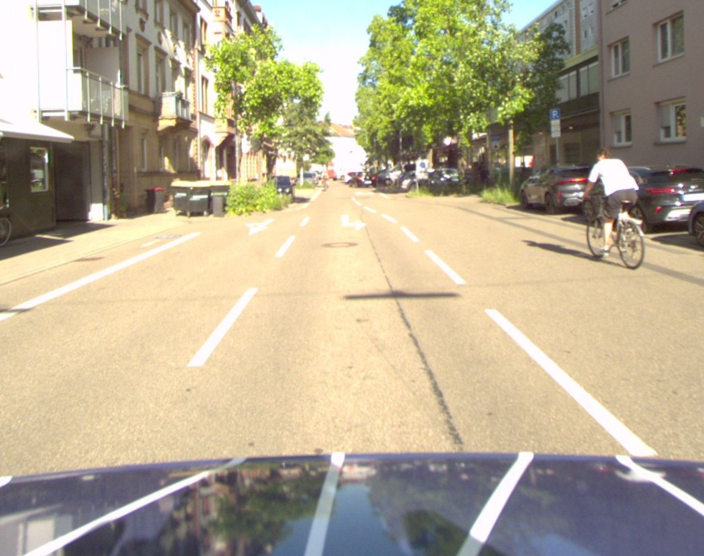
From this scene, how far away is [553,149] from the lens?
112ft

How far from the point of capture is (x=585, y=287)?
8.03m

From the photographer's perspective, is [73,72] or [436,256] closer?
[436,256]

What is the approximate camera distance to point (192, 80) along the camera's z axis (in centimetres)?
2903

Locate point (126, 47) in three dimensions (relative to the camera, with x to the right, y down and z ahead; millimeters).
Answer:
(-8733, -8812, 20024)

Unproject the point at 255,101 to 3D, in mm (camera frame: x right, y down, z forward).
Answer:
(-4024, -7249, 21981)

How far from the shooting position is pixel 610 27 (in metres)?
21.3

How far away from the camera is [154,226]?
18345 mm

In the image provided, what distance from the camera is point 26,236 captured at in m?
14.2

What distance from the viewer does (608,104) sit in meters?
22.2

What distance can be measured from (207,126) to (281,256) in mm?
23712

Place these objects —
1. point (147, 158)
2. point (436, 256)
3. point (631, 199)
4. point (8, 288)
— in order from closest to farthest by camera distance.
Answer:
point (631, 199) < point (8, 288) < point (436, 256) < point (147, 158)

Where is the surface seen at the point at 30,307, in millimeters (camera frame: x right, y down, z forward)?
(-4453, 385, 7788)

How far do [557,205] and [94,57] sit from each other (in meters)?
15.4

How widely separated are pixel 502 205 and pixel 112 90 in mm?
15711

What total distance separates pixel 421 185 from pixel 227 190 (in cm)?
1739

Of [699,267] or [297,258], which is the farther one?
[297,258]

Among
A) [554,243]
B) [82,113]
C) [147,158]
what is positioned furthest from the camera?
[147,158]

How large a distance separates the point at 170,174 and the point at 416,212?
1196cm

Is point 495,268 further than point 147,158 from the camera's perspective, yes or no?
No

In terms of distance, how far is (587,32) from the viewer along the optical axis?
2794 inches

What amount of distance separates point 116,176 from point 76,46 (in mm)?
4774

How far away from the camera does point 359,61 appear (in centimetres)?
6739
